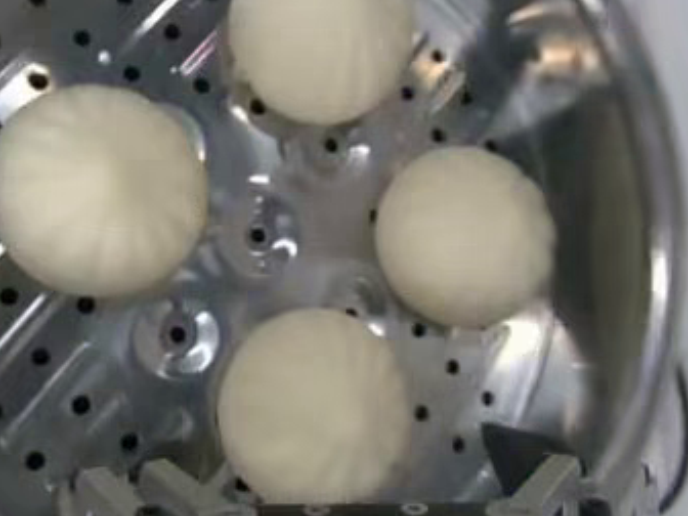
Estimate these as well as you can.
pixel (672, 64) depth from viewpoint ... 52.7 cm
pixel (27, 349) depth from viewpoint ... 24.0 cm
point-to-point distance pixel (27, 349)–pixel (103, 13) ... 13.4 cm
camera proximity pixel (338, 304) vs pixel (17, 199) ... pixel (17, 199)
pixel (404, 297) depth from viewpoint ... 27.3 cm
